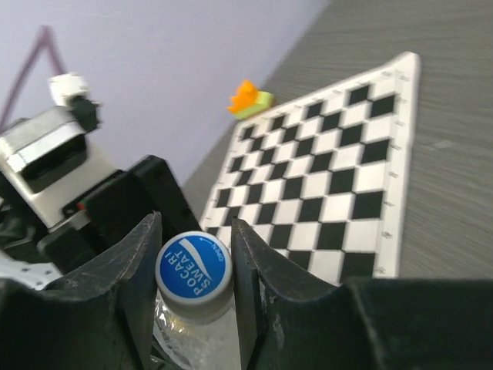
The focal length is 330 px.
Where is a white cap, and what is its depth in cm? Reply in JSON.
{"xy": [192, 261], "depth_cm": 12.7}
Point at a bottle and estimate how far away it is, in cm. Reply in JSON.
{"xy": [199, 306], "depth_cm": 12.1}
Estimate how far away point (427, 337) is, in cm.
3.1
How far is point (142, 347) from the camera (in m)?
0.099
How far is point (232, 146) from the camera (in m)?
0.665
